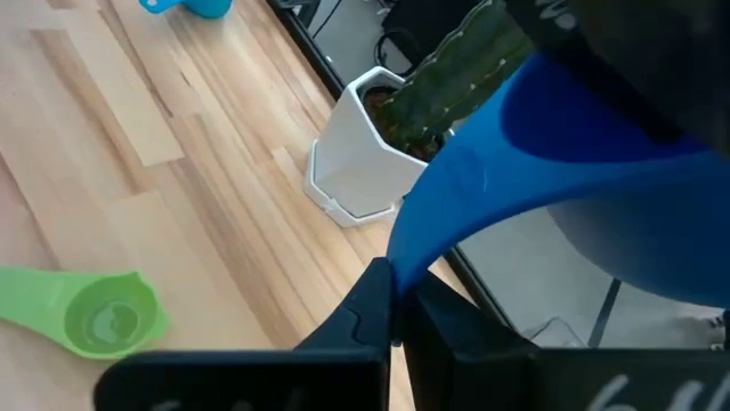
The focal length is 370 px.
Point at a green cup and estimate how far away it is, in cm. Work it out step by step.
Pixel: (97, 313)
Opposite edges: (82, 356), (85, 274)
Size in the image = sqrt((85 - 82)^2 + (356 - 274)^2) = 82 px
Real size: about 5.8 cm
Depth = focal length * real size / size in the image = 370 * 5.8 / 82 = 26.2 cm
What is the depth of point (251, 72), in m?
0.50
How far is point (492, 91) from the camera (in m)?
0.34
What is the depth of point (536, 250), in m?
2.33
